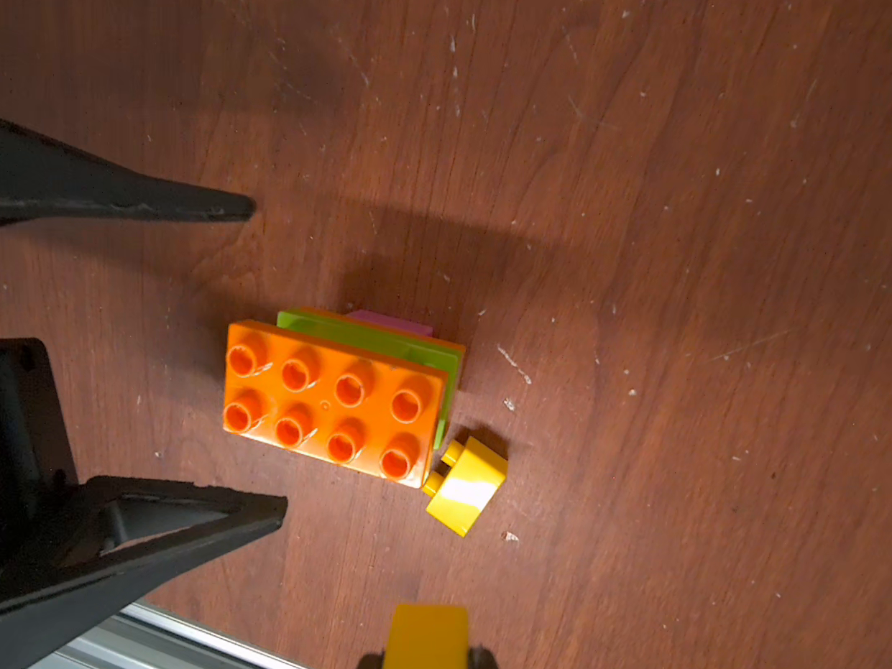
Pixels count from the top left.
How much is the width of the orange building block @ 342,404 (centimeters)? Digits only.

3.5

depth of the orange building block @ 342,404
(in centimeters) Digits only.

14.7

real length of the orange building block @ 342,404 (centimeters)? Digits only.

6.8

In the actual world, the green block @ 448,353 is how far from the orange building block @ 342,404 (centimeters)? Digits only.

4.2

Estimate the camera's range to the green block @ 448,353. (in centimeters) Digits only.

16.7

